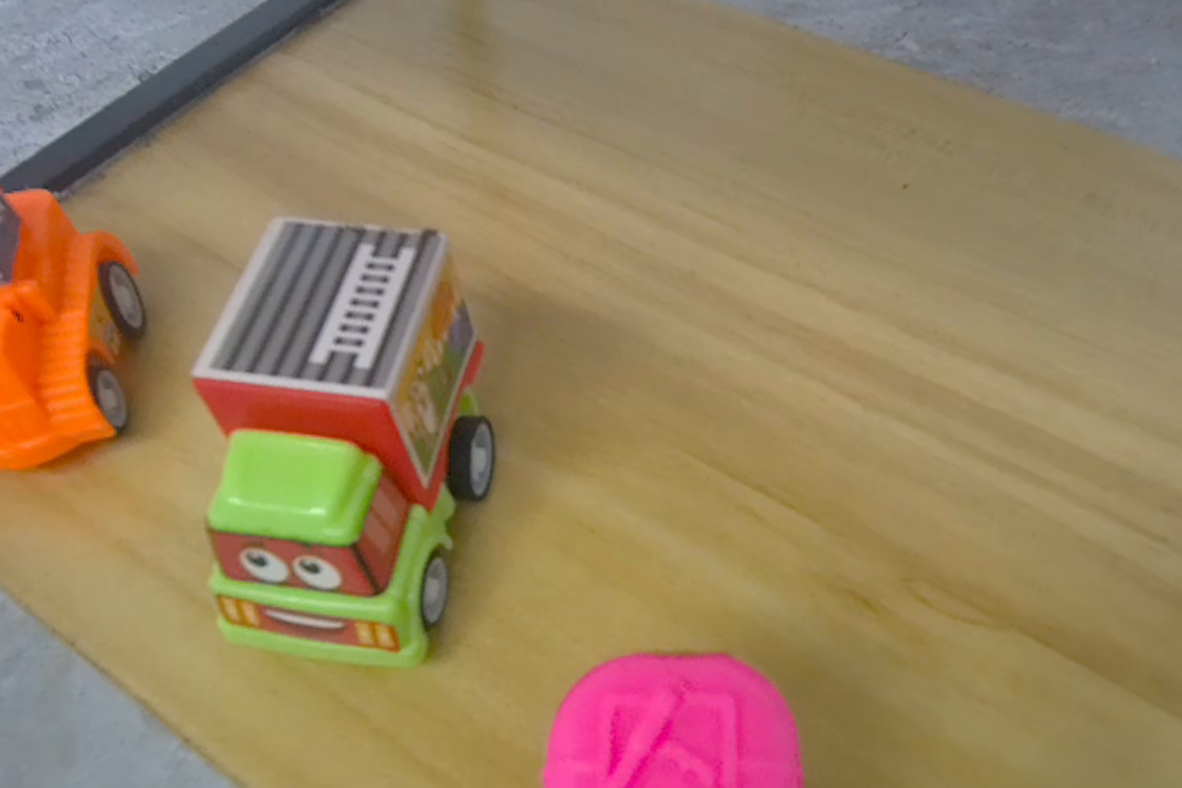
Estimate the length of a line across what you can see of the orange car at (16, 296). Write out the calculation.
Real size ≈ 4.3 cm
Edges: (10, 193), (27, 466)
Size in the image = √((27 - 10)² + (466 - 193)²) = 274 px
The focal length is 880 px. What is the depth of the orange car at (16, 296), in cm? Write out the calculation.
Distance = focal length × real size / size in the image = 880 × 4.3 / 274 = 13.8 cm
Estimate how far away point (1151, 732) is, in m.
0.123
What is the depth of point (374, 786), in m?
0.121
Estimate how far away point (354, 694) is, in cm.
12.8
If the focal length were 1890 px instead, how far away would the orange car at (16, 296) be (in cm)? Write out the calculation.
Distance = focal length × real size / size in the image = 1890 × 4.3 / 274 = 29.7 cm
